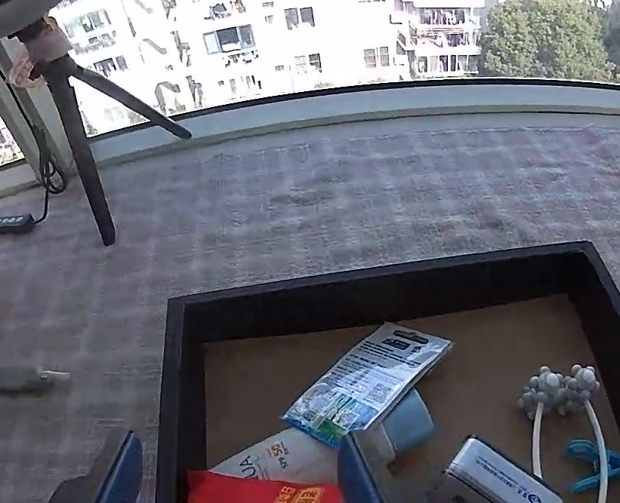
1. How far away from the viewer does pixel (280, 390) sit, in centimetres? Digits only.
30.4
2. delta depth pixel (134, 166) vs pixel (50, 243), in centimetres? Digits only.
6.9
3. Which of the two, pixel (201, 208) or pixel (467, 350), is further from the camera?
pixel (201, 208)
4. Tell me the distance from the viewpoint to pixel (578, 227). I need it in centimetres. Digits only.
38.5
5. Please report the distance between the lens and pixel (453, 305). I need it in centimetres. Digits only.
32.9
